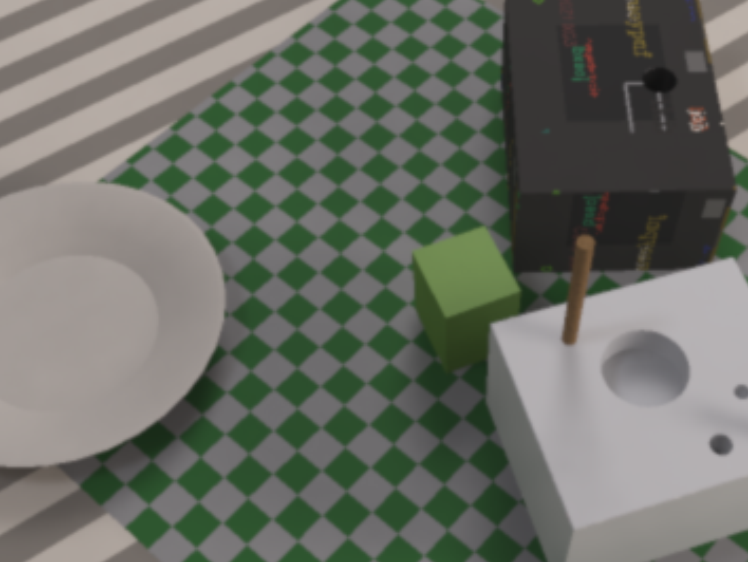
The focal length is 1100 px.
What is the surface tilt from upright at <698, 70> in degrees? 90°
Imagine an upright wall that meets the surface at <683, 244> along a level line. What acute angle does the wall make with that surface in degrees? 0°
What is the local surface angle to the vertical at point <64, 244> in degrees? 63°
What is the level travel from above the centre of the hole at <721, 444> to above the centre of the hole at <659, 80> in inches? 7.6 inches
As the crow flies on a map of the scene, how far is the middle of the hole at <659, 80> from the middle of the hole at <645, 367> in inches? 6.3 inches
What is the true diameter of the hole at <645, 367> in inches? 1.4 inches
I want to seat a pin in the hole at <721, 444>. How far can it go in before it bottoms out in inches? 0.5 inches
